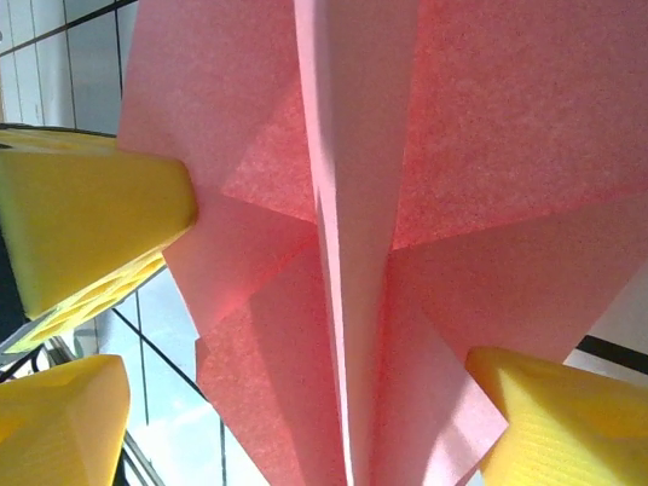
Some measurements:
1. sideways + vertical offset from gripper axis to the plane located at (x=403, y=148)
right: 0.020 m and up: 0.043 m
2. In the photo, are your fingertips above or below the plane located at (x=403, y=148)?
below
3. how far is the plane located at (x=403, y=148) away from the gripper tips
0.049 m
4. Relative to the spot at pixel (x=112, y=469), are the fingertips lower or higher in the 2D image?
higher
